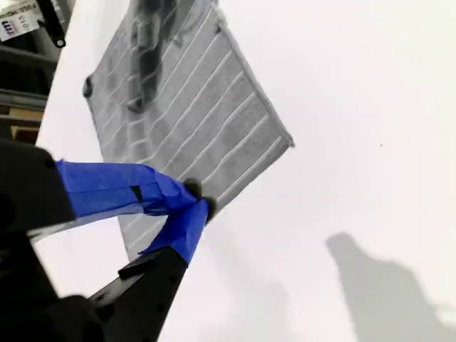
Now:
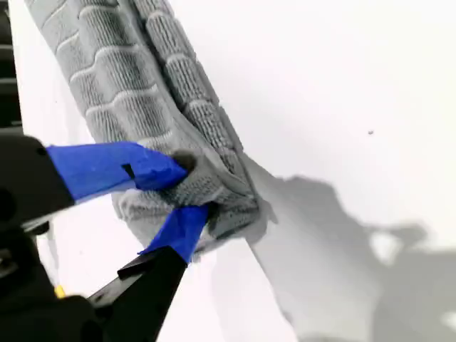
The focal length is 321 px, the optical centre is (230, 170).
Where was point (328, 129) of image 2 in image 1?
[226, 223]
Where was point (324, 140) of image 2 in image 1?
[224, 227]
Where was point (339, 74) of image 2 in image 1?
[232, 206]
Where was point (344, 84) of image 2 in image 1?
[233, 210]
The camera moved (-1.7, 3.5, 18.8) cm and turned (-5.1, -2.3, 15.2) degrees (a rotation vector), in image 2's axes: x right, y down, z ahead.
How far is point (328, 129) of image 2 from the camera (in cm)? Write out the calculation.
Match in image 1: (226, 223)
Lens distortion: small
Corrected for the turn = (226, 223) rotated by (5.1, 2.3, -15.2) degrees = (249, 192)
Disparity in x = 249 − 328 = -79 px
Pixels from centre = 249 − 230 = 19 px
Depth = (focal length × move right − pixels from centre × move ahead) / disparity = (321 × (-1.7) − 19 × 18.8) / (-79) = (-545.7 − 357.2) / (-79) = -902.9 / (-79) = 11.4 cm
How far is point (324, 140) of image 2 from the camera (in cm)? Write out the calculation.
Match in image 1: (224, 227)
Lens distortion: small
Corrected for the turn = (224, 227) rotated by (5.1, 2.3, -15.2) degrees = (248, 196)
Disparity in x = 248 − 324 = -76 px
Pixels from centre = 248 − 230 = 18 px
Depth = (focal length × move right − pixels from centre × move ahead) / disparity = (321 × (-1.7) − 18 × 18.8) / (-76) = (-545.7 − 338.4) / (-76) = -884.1 / (-76) = 11.6 cm
